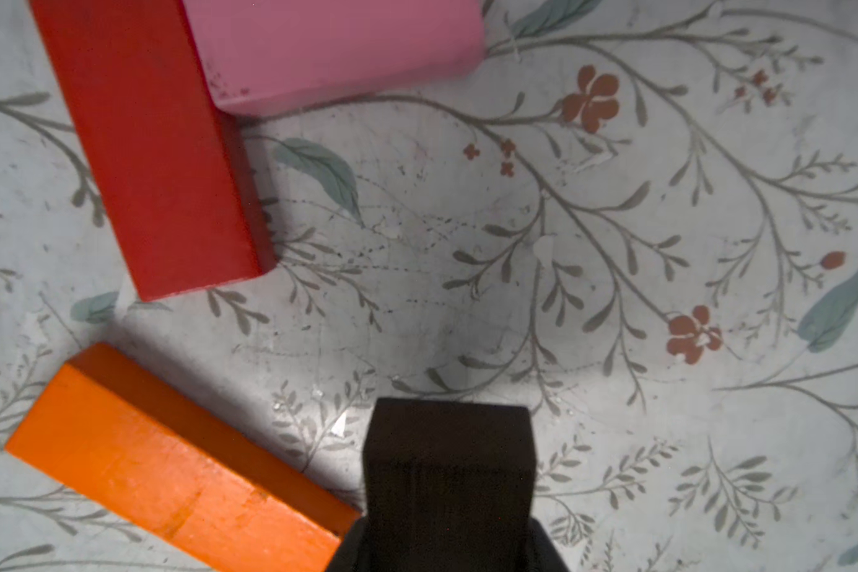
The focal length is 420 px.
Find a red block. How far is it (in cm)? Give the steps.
Position in the image: (165, 154)
Edge pixels: (87, 156), (214, 108)
Size in pixels = sqrt((214 - 87)^2 + (156 - 108)^2) = 136 px
Actual size: about 2.9 cm
Distance = focal length * actual size / size in pixels = 420 * 2.9 / 136 = 9.0 cm
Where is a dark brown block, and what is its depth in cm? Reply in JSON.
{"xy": [446, 456], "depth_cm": 6.8}
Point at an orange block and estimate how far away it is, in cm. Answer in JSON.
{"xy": [111, 432], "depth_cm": 10.6}
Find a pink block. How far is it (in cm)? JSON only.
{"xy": [318, 20], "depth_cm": 8.8}
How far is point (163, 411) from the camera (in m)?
0.11
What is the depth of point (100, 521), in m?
0.13
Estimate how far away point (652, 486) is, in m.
0.15
